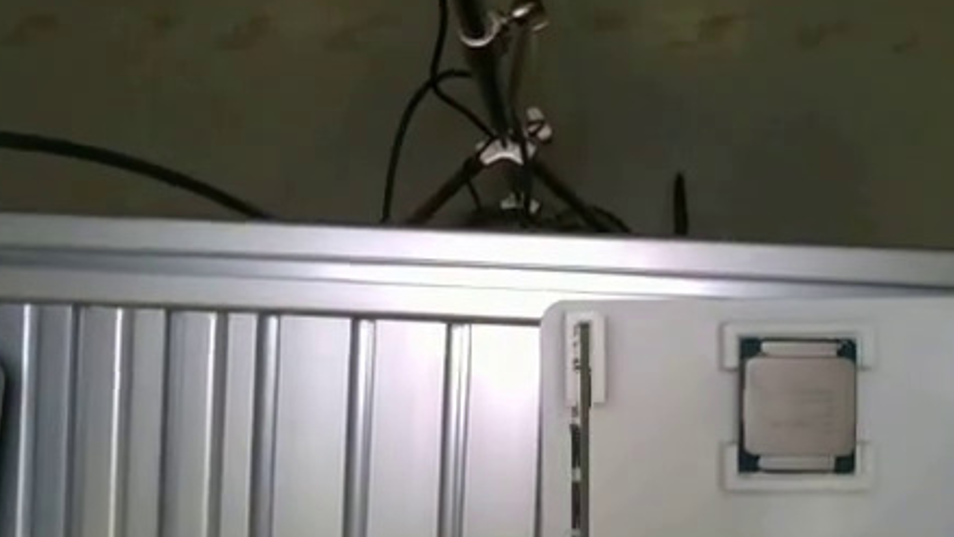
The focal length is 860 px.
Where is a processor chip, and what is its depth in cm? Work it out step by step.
Position in the image: (796, 381)
Endpoints: (797, 340), (797, 472)
Size in pixels = 472 − 340 = 132 px
Actual size ≈ 5.1 cm
Distance = focal length × actual size ÷ size in pixels = 860 × 5.1 ÷ 132 = 33.2 cm
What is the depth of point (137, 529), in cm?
35.5
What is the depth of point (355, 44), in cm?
121.0
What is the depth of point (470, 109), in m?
1.196
